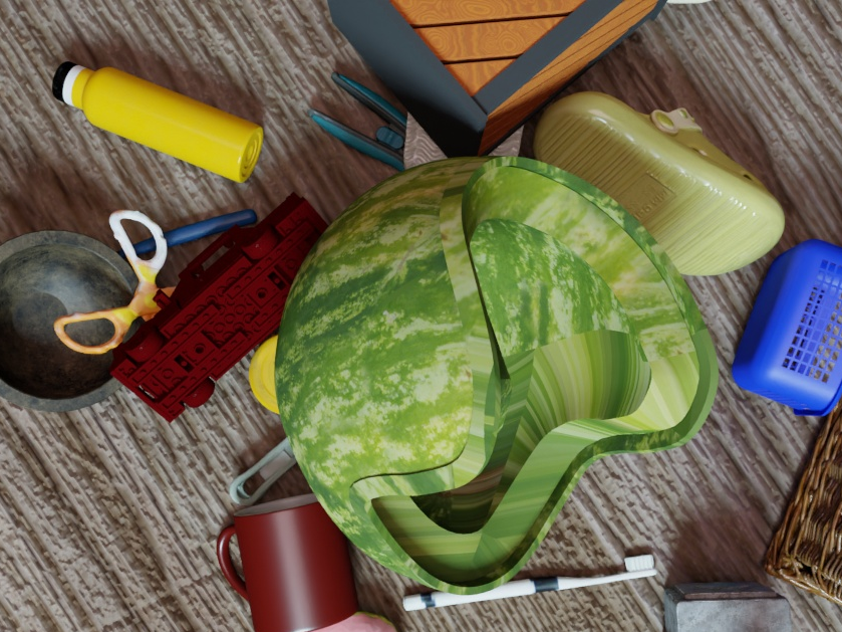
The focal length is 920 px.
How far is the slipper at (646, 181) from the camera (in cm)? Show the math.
Edge pixels: (564, 96), (765, 254)
Physical size parallel to the image plane ≈ 17.9 cm
Apparent size = √((765 − 564)² + (254 − 96)²) = 256 px
Depth = focal length × physical size ÷ apparent size = 920 × 17.9 ÷ 256 = 64.3 cm
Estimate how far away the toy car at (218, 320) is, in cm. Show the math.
Edge pixels: (137, 396), (319, 214)
Physical size parallel to the image plane ≈ 17.7 cm
Apparent size = √((319 − 137)² + (396 − 214)²) = 257 px
Depth = focal length × physical size ÷ apparent size = 920 × 17.7 ÷ 257 = 63.4 cm
